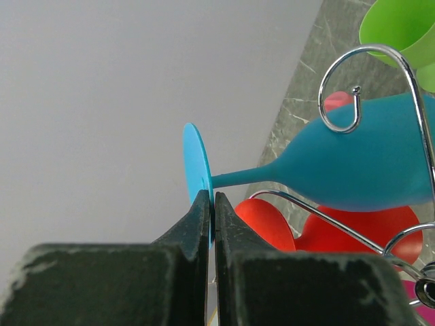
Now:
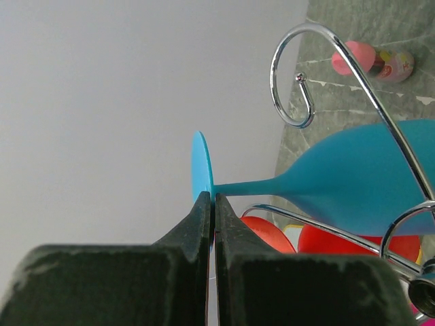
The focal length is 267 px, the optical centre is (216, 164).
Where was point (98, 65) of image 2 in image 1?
[102, 57]
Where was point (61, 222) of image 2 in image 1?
[21, 208]
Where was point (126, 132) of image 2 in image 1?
[113, 127]
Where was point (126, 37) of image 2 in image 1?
[137, 37]
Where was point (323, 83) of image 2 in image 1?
[305, 121]
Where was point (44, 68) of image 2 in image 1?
[46, 46]
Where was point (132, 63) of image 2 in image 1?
[136, 63]
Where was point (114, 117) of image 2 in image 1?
[105, 110]
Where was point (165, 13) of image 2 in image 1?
[178, 24]
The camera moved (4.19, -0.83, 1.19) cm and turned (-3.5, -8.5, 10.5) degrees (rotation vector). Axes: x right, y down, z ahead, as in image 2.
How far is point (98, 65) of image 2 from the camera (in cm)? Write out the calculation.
In image 1: (102, 57)
Lens distortion: small
With the camera's turn undone = (102, 57) rotated by (3.5, 8.5, -10.5) degrees = (126, 63)
Shift in x = 126 - 98 = 28 px
Pixels from centre = 126 - 216 = -90 px
Depth = (focal length × move right - pixels from centre × move ahead) / shift = (267 × 4.19 - (-90) × 1.19) / 28 = (1118.73 - (-107.1)) / 28 = 1225.83 / 28 = 43.8 cm
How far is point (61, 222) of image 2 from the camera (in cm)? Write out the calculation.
In image 1: (21, 208)
Lens distortion: small
With the camera's turn undone = (21, 208) rotated by (3.5, 8.5, -10.5) degrees = (86, 216)
Shift in x = 86 - 61 = 25 px
Pixels from centre = 86 - 216 = -130 px
Depth = (focal length × move right - pixels from centre × move ahead) / shift = (267 × 4.19 - (-130) × 1.19) / 25 = (1118.73 - (-154.7)) / 25 = 1273.43 / 25 = 50.9 cm
